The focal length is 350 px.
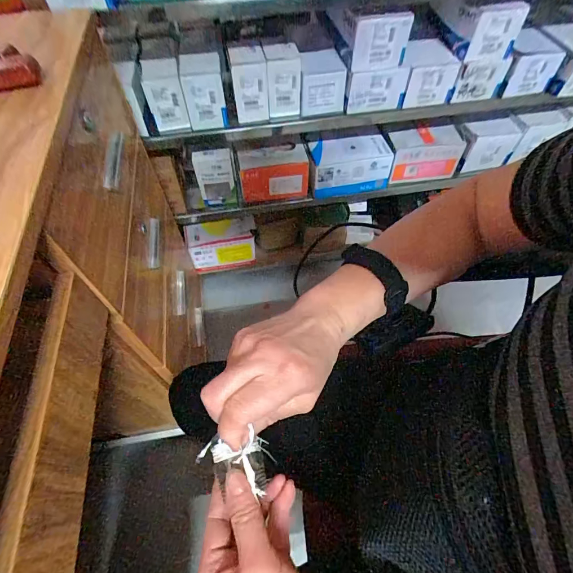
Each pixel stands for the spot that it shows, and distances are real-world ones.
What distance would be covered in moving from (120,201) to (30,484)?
351 mm

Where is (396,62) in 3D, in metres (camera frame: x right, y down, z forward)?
(0.206, -0.417, 0.654)

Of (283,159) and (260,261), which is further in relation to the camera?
(260,261)

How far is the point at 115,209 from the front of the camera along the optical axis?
45.5 centimetres

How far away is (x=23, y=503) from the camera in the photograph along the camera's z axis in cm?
23.7

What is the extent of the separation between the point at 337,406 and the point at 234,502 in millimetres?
135

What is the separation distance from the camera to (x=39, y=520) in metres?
0.244

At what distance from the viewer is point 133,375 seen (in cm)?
55.6

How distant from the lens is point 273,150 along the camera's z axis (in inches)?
33.16

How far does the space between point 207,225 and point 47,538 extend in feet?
2.702

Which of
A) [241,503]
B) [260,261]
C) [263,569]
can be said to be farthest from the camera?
[260,261]

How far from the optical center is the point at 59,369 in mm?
294

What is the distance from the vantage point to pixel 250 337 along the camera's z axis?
0.790 feet

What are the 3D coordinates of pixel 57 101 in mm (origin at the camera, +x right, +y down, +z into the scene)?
(-233, -188, 357)

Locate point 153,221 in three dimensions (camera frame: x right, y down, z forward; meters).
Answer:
(-0.235, -0.115, 0.620)

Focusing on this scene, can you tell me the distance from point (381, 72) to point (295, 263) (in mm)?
595

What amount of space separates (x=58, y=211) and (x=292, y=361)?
0.261m

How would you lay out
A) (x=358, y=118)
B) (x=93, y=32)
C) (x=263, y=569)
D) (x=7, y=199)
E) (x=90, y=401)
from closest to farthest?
(x=263, y=569) → (x=7, y=199) → (x=90, y=401) → (x=93, y=32) → (x=358, y=118)

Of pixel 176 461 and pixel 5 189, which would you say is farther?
pixel 176 461

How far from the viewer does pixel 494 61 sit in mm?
677

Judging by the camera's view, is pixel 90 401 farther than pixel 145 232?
No

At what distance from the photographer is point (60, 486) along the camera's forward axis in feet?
0.892

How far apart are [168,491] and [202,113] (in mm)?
861
